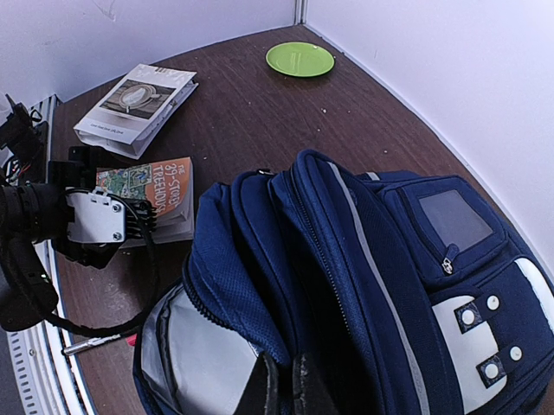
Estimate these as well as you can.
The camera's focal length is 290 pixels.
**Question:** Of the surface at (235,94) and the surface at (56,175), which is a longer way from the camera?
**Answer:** the surface at (235,94)

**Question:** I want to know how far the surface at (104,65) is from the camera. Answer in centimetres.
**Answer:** around 59.8 centimeters

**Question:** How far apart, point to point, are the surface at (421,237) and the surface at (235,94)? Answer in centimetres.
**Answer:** around 43.5 centimeters

